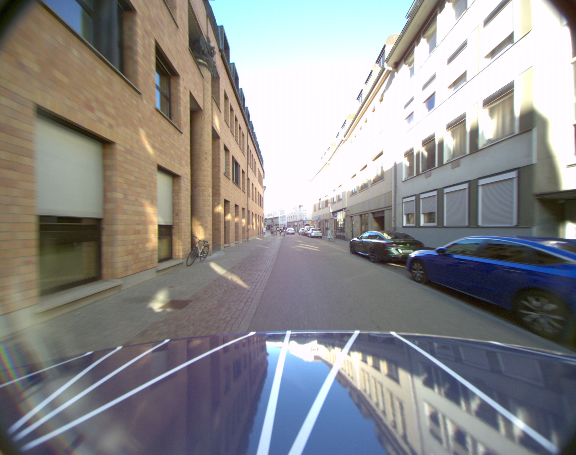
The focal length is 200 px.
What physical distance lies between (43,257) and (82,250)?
86 cm

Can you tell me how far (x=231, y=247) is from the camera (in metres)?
15.2

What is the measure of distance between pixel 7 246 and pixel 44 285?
119cm

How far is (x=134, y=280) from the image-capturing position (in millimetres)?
5283

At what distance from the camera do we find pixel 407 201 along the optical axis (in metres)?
11.5

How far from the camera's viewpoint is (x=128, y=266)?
5.08m

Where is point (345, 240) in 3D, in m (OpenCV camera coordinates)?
(6.91, 1.29, 24.64)

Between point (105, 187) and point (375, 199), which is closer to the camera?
point (105, 187)

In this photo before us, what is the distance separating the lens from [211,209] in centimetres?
1273

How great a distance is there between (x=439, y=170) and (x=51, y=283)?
42.0 ft

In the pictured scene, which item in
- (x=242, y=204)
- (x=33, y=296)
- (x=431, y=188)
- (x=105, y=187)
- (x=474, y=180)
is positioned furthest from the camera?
(x=242, y=204)

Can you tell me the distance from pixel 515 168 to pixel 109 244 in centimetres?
1098

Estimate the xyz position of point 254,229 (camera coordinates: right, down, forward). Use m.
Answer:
(-4.65, 0.02, 27.29)

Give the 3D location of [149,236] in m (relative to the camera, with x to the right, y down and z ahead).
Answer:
(-4.04, 0.20, 5.87)

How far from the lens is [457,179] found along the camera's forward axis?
796 centimetres

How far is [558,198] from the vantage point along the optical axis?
4956mm

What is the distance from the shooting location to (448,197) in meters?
8.43

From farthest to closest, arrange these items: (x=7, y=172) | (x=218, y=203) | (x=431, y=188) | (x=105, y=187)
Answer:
(x=218, y=203), (x=431, y=188), (x=105, y=187), (x=7, y=172)

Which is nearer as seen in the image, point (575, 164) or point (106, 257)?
point (106, 257)

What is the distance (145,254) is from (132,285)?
0.88 meters

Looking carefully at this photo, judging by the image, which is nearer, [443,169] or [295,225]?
[443,169]

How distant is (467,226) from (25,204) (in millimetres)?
11575

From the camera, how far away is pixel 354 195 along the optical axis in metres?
21.3
